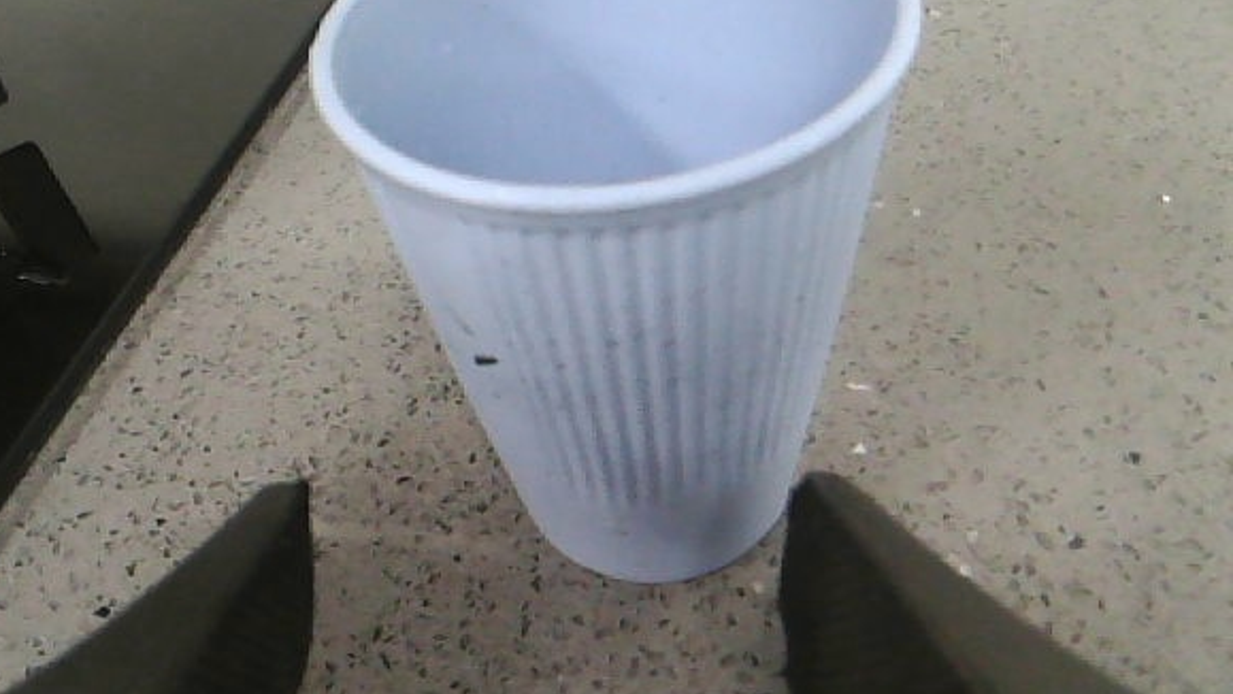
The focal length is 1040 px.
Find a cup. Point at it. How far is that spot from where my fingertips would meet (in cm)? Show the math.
Where the fingertips would meet: pixel (565, 554), depth ≈ 11.7 cm
Cup: pixel (610, 92), depth ≈ 19.2 cm
Forward = object depth - fingertip depth = 19.2 - 11.7 = 7.5 cm
Right of the fingertips ≈ 0.9 cm
Down from the fingertips ≈ -6.5 cm
Total distance = sqrt(forward^2 + right^2 + down^2) = sqrt(7.5^2 + 0.9^2 + (-6.5)^2) = 10.0 cm
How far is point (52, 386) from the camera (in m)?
0.249
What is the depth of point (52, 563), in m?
0.220
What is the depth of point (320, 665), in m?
0.196
